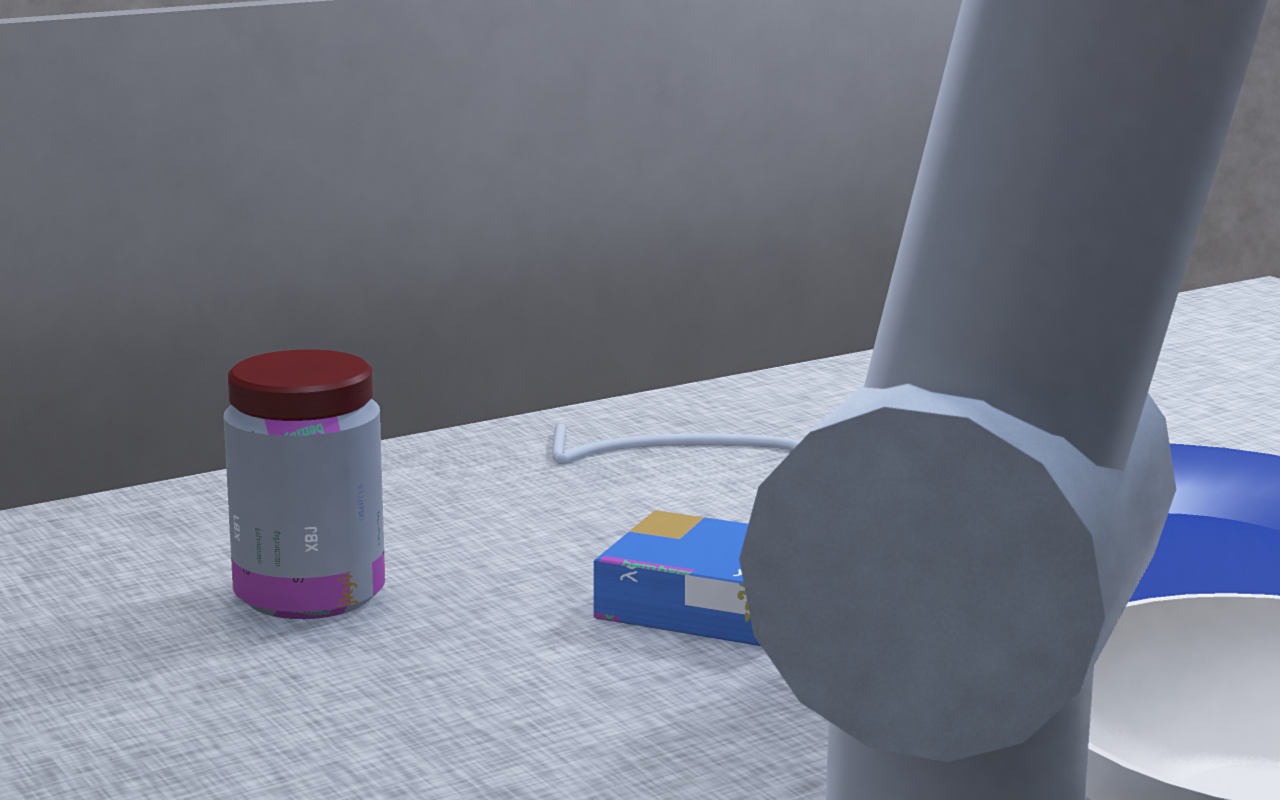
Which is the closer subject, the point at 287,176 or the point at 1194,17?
the point at 1194,17

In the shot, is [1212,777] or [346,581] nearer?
[1212,777]

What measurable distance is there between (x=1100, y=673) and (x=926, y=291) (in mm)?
305

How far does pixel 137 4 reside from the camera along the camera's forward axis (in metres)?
4.041

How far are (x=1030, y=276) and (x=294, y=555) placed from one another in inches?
18.43

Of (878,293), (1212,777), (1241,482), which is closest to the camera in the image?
(1212,777)

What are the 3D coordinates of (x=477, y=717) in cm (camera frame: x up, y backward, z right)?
(-12.4, -88.1, -6.4)

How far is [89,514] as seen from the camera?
3.610ft

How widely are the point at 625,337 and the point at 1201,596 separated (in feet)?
2.278

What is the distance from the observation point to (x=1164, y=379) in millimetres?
1329

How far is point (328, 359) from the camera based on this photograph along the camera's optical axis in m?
0.982

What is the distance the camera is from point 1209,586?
100.4 centimetres

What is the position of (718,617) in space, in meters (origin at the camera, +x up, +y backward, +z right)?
(-0.092, -0.952, 0.033)

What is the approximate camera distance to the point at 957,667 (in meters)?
0.595

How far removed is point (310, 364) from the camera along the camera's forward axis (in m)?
0.975

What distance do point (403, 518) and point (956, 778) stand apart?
0.518 metres

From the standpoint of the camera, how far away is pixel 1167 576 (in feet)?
3.332
